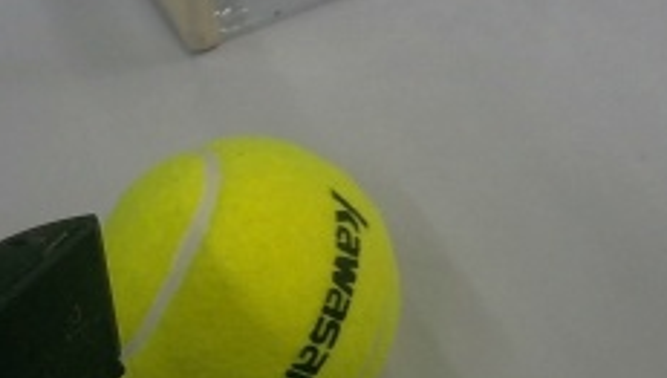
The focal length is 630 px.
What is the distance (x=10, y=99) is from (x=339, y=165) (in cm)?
11.5

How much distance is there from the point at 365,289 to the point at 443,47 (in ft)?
0.45

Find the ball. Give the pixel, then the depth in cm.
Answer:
[255,292], 11.2 cm

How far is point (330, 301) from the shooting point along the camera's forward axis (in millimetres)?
115

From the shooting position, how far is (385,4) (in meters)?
0.25

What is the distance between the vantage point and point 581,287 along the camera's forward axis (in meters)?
0.17

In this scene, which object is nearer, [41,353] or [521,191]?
[41,353]

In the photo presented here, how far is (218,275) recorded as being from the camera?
0.11 meters

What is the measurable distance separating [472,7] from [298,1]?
6.6 centimetres

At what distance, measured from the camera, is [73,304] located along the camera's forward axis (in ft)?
0.26

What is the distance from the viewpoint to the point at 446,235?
0.19 metres

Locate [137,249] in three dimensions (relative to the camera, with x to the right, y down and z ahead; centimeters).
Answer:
(-3.6, 1.2, 11.9)

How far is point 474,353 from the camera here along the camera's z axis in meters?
0.17

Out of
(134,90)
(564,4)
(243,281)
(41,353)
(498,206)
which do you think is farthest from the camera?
(564,4)

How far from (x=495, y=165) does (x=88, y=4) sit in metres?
0.16

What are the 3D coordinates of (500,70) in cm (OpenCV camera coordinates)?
(6.0, -4.2, 22.5)

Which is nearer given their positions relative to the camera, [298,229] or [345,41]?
[298,229]

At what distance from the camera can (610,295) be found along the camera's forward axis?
173 mm
